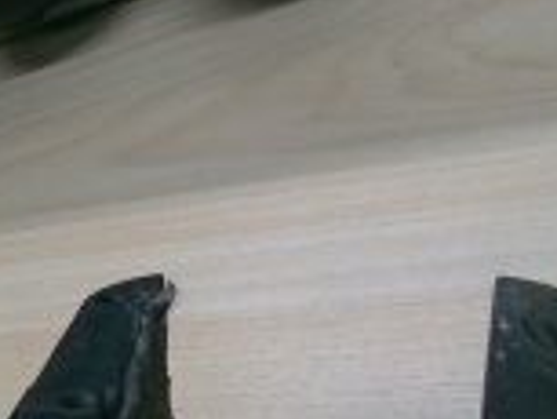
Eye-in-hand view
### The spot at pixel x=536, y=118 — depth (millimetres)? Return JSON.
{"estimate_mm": 153}

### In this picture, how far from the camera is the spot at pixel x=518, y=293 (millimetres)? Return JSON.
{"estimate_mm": 93}

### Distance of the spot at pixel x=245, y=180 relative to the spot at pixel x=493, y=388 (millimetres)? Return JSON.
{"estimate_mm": 96}

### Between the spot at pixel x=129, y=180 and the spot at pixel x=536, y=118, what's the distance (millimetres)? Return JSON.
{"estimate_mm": 102}

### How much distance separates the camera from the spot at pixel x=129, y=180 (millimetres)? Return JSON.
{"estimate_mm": 204}

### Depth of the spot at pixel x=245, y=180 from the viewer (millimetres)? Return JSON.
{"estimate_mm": 182}

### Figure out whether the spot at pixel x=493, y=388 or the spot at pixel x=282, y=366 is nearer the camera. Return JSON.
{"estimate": "spot at pixel x=493, y=388"}

